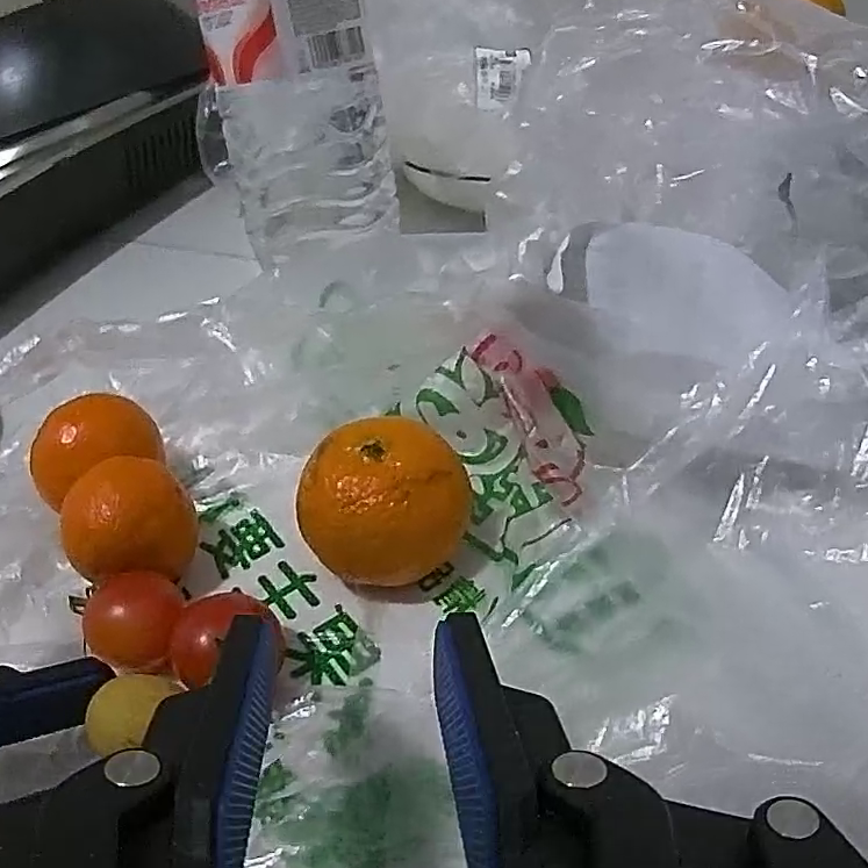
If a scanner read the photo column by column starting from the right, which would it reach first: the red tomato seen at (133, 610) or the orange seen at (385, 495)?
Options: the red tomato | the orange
the orange
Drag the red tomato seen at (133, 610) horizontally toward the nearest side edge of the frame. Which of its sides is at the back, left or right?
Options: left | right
right
